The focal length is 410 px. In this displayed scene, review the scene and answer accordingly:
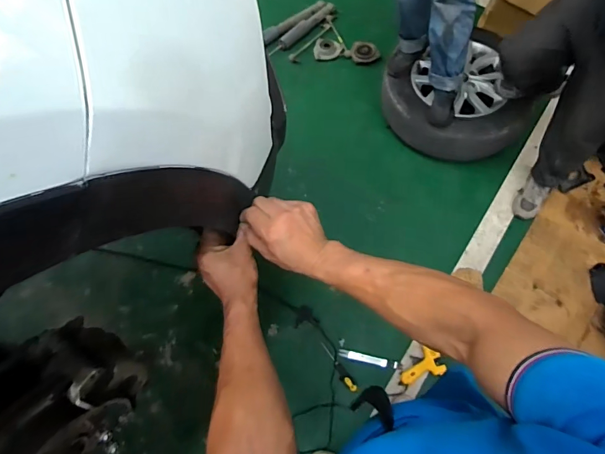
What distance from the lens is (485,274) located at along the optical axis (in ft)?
5.131

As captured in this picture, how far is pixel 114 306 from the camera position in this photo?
176.8cm

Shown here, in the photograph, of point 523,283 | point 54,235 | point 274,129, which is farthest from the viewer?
point 523,283

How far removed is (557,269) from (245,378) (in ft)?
4.907

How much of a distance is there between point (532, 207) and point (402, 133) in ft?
2.042

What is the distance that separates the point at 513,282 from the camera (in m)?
1.505

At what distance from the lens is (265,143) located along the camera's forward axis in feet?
1.933

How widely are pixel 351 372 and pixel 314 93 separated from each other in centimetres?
121.8

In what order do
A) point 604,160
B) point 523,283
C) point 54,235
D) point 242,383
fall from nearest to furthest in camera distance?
point 54,235 < point 242,383 < point 523,283 < point 604,160

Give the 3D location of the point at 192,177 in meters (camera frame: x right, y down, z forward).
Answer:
(-0.118, -0.054, 0.453)

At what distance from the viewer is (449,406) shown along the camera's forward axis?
54.1cm

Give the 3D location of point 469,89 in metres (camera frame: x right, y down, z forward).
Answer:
(0.708, -0.582, 1.672)

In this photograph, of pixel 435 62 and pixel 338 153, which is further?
pixel 338 153

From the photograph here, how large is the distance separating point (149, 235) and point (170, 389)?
60.6 centimetres

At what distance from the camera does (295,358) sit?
1.518m

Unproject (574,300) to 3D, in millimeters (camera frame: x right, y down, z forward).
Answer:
(1032, 279, 1459)

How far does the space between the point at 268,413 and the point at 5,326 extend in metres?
1.718

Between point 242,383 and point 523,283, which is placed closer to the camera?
point 242,383

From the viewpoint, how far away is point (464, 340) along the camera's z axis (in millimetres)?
409

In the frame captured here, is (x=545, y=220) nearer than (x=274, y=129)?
No

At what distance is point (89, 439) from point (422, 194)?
1.369 meters

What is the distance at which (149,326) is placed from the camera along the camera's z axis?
166.8cm

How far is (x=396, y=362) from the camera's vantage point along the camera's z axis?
147.6cm
